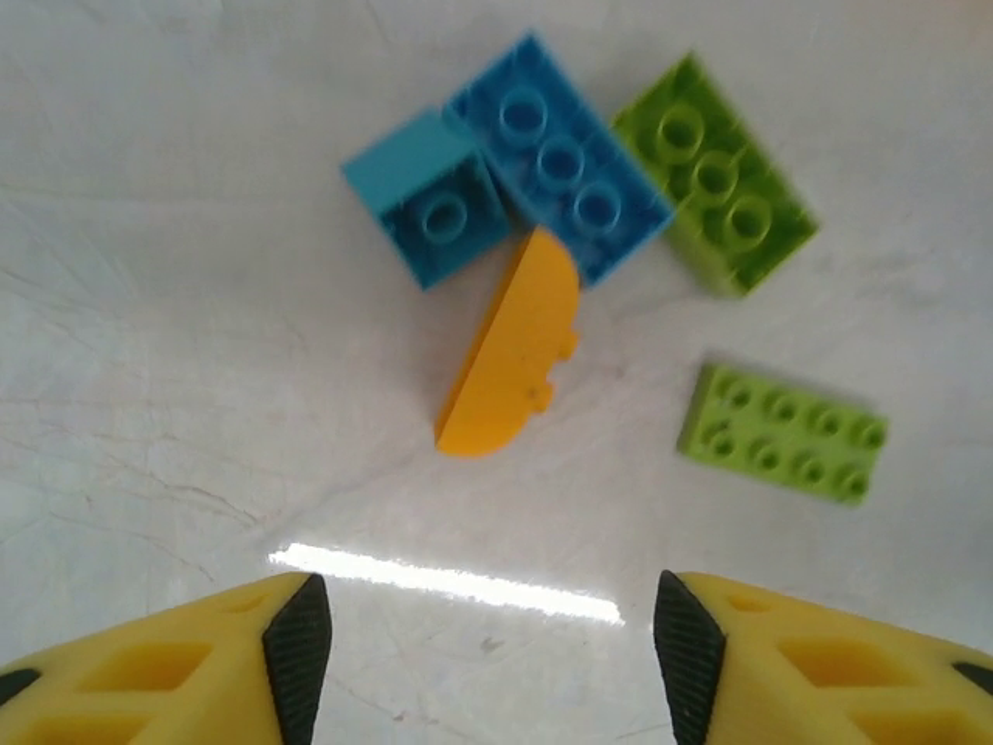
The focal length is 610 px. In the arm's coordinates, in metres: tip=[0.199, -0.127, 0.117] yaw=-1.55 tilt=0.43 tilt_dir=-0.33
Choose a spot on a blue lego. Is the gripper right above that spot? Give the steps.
Blue lego: pixel (422, 182)
Spot straight below the gripper: (442, 469)
Error right in the image ≈ -0.006 m
Error up in the image ≈ 0.080 m
Image right, in the arm's axes = (cos(yaw), sin(yaw)) = (cos(-1.55), sin(-1.55)) = (0.021, -1.000)
Image up, in the arm's axes = (-sin(yaw), cos(yaw)) = (1.000, 0.021)
Move = error right × image right + error up × image up = -0.006 × (0.021, -1.000) + 0.080 × (1.000, 0.021) = (0.080, 0.008) m
New position = tip + move = (0.199, -0.127) + (0.080, 0.008) = (0.279, -0.119) m
Distance to move = √(0.080² + 0.008²) = 0.080 m
Lined up (within 0.02 m)? 0.080 ≥ 0.02, so no
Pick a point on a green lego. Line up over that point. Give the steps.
Green lego: pixel (742, 221)
Spot straight below the gripper: (442, 469)
Error right in the image ≈ 0.086 m
Error up in the image ≈ 0.074 m
Image right, in the arm's axes = (cos(yaw), sin(yaw)) = (cos(-1.55), sin(-1.55)) = (0.021, -1.000)
Image up, in the arm's axes = (-sin(yaw), cos(yaw)) = (1.000, 0.021)
Move = error right × image right + error up × image up = 0.086 × (0.021, -1.000) + 0.074 × (1.000, 0.021) = (0.076, -0.084) m
New position = tip + move = (0.199, -0.127) + (0.076, -0.084) = (0.275, -0.211) m
Distance to move = √(0.076² + (-0.084)²) = 0.113 m
Lined up before the move (within 0.02 m)? 0.113 ≥ 0.02, so no
